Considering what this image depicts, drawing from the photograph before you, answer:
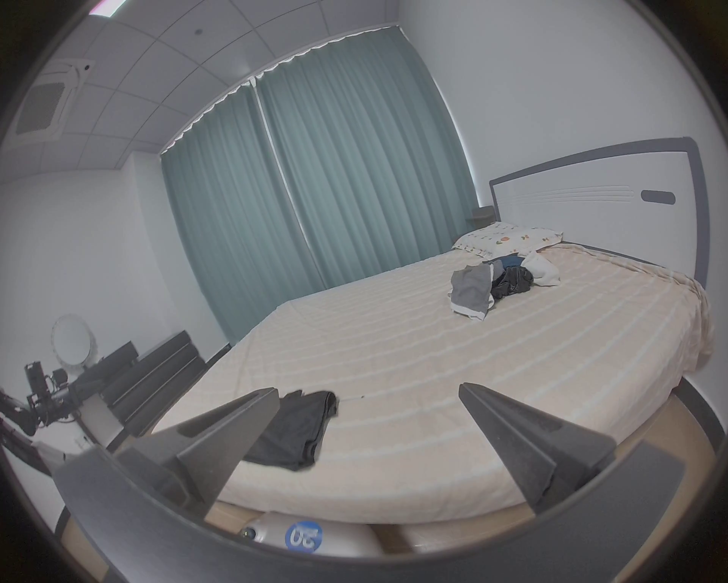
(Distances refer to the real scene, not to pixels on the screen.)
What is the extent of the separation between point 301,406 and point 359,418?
0.166m

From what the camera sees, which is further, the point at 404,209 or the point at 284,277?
the point at 284,277

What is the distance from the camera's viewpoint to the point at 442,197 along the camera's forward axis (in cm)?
163.1

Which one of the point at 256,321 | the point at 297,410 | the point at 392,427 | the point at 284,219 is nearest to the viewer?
the point at 392,427

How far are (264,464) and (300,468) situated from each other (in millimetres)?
93

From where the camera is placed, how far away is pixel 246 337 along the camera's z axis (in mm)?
1127

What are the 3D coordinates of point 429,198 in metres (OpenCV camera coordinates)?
(0.598, -0.854, 1.642)

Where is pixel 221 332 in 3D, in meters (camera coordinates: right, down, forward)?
(-1.893, 0.536, 2.248)

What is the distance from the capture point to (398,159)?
1539 mm

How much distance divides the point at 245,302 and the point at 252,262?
517mm

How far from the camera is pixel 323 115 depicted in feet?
4.690

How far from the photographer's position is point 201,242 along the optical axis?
1904 millimetres

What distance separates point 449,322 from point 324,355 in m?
0.438

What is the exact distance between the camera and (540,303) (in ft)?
1.588

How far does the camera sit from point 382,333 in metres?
0.687

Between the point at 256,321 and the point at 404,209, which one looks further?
the point at 256,321

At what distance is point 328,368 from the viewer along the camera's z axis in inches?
23.36

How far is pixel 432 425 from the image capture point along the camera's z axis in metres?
0.306

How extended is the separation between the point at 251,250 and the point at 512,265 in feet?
7.188

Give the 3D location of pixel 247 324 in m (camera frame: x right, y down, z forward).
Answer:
(-1.449, 0.402, 2.221)

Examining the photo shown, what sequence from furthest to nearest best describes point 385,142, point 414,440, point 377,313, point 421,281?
point 385,142, point 421,281, point 377,313, point 414,440

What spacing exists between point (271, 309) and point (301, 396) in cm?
186.5

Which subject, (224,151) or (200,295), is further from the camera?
(200,295)
